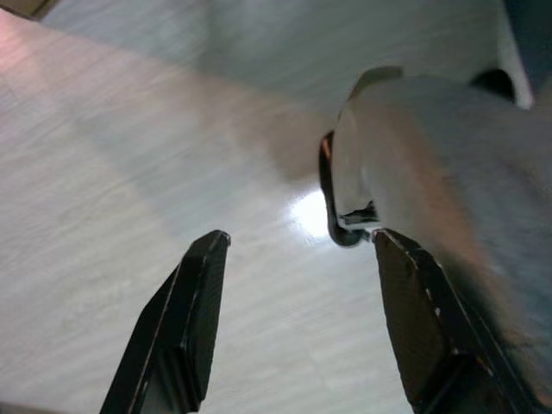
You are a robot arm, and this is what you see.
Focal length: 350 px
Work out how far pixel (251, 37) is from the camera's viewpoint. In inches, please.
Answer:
21.1
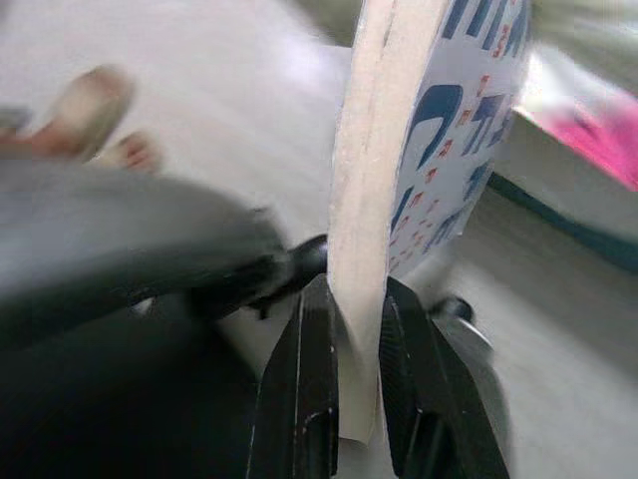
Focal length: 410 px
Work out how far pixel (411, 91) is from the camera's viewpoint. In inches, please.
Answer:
3.3
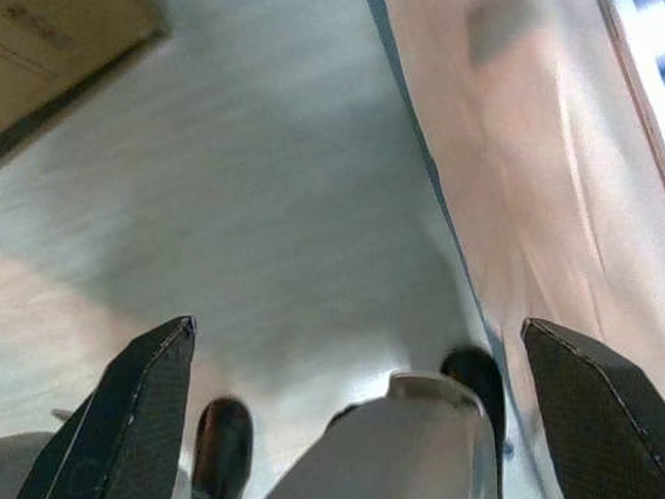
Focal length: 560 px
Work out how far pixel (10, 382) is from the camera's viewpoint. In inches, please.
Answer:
27.7
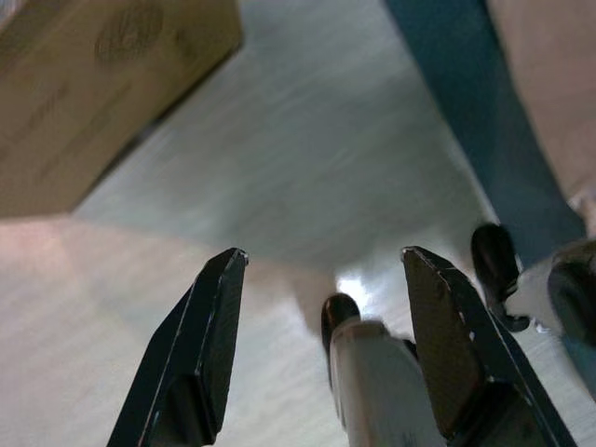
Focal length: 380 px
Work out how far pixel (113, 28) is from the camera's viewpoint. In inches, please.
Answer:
14.4
